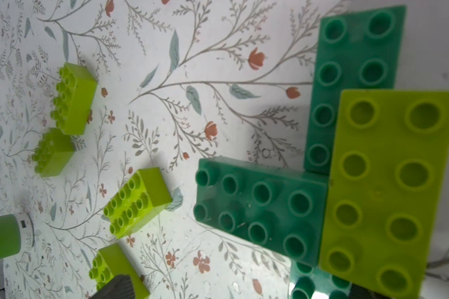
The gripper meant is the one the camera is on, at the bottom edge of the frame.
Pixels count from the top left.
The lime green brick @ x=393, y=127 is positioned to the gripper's right.
